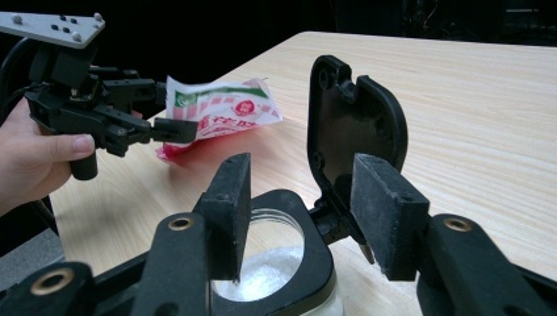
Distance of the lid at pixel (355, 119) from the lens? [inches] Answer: It's about 4.6 inches away.
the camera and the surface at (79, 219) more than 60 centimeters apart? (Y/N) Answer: N
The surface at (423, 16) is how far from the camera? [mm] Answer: 1690 millimeters.
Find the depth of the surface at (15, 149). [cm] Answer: Its depth is about 23.0 centimeters.
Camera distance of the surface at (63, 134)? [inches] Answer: The surface at (63, 134) sits about 9.3 inches away.
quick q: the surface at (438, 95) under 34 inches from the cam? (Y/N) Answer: Y
